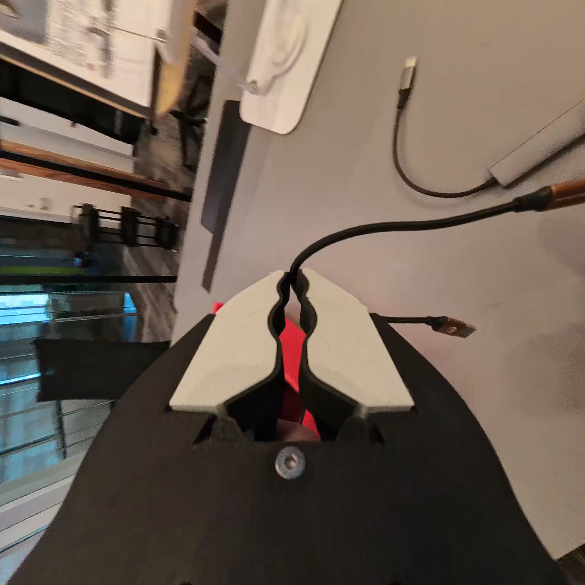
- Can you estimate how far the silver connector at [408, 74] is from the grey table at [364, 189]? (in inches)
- 4.4 inches
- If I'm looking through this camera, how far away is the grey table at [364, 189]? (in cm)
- 29.1 centimeters
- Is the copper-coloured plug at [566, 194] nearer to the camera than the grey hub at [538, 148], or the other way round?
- the copper-coloured plug
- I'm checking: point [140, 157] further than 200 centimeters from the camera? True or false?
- true
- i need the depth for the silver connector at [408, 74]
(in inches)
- 9.7 inches
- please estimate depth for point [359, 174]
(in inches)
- 11.6 inches
